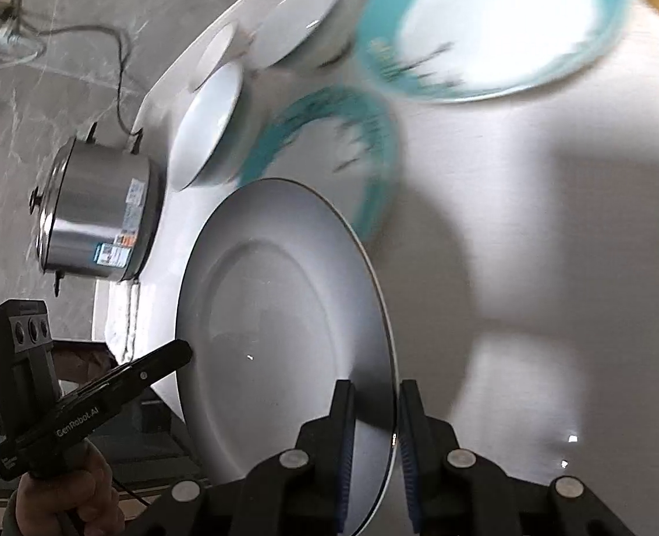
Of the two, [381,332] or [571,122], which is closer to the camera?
[381,332]

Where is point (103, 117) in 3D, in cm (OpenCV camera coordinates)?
(-53.3, -35.7, 65.9)

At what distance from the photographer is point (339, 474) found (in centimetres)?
7.4

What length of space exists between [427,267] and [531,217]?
2.65 inches

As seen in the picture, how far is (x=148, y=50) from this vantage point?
534 mm

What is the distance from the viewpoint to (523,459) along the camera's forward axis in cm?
13.9

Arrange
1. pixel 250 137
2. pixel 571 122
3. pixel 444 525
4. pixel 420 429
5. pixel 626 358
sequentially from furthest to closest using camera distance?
pixel 250 137
pixel 571 122
pixel 626 358
pixel 420 429
pixel 444 525

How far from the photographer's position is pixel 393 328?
8.26 inches

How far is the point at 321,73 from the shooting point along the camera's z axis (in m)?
0.313

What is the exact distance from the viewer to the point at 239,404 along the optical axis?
19.3cm

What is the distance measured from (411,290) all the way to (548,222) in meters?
0.088

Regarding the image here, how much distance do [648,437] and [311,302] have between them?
169 mm

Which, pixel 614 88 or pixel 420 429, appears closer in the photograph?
pixel 420 429

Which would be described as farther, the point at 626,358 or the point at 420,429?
the point at 626,358

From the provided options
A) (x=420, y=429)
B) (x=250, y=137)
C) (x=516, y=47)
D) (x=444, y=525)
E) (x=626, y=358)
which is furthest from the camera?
(x=250, y=137)

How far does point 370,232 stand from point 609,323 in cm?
15.4

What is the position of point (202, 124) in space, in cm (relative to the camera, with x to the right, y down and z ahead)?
(-16.9, -18.8, 42.0)

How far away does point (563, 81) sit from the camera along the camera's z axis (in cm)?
15.6

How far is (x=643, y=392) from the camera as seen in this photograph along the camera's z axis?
0.107 metres

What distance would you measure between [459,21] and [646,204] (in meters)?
0.191

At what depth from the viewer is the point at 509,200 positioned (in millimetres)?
173

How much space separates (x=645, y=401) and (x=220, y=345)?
0.763ft

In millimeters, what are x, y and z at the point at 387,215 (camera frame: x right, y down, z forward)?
(37, -34, 228)
